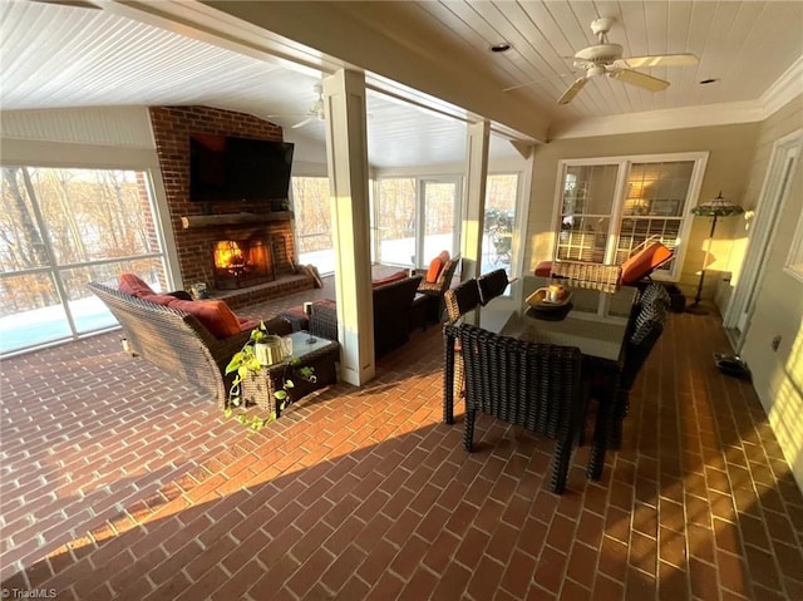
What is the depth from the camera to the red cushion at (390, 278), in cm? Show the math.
Opposite edges: (372, 284), (409, 271)
True span across the line of sight ≈ 41.2 cm
Apparent span = √((409 - 372)² + (284 - 271)²) = 39 px
Focal length ≈ 340 px
Distance = focal length × true span / apparent span = 340 × 41.2 / 39 = 359.2 cm
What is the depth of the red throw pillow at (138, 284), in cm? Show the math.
Opposite edges: (118, 278), (154, 293)
True span across the line of sight ≈ 32.6 cm
Apparent span = √((154 - 118)² + (293 - 278)²) = 39 px
Distance = focal length × true span / apparent span = 340 × 32.6 / 39 = 284.2 cm
